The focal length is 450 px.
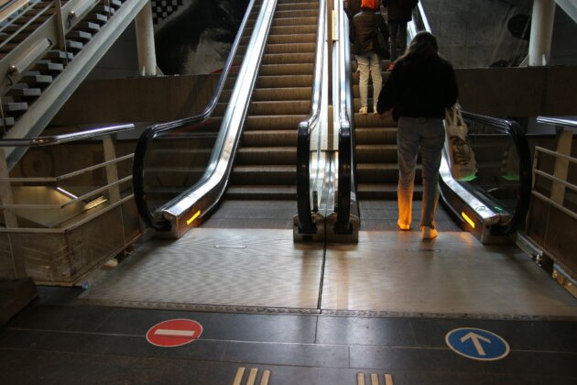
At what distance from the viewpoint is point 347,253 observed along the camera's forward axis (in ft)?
11.2

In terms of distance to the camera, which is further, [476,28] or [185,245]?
[476,28]

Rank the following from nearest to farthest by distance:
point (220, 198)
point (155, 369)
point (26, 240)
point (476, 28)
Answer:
point (155, 369) → point (26, 240) → point (220, 198) → point (476, 28)

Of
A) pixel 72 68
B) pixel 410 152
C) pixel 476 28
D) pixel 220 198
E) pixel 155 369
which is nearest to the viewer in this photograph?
pixel 155 369

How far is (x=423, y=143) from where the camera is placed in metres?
3.46

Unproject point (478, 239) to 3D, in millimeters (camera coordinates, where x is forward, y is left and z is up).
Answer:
(3645, -1556, -386)

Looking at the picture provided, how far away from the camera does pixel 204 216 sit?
14.7 feet

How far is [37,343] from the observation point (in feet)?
7.63

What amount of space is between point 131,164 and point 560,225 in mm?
3375

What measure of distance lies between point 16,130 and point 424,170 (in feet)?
15.2

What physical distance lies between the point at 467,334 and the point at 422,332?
0.74 feet

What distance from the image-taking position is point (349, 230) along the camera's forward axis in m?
3.63

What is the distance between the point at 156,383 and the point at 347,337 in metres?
0.96

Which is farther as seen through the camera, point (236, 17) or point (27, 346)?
point (236, 17)

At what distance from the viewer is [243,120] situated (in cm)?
608

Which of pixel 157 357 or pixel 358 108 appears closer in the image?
pixel 157 357

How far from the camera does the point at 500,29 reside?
10.4m

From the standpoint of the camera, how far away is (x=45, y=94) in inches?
224

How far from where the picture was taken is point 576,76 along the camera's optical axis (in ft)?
24.2

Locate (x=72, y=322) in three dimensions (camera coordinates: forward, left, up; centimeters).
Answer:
(252, 122, -73)

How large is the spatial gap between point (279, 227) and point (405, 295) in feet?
5.48

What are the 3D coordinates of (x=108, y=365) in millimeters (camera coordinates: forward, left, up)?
(2121, 858, -823)

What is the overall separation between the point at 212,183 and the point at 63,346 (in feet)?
9.03
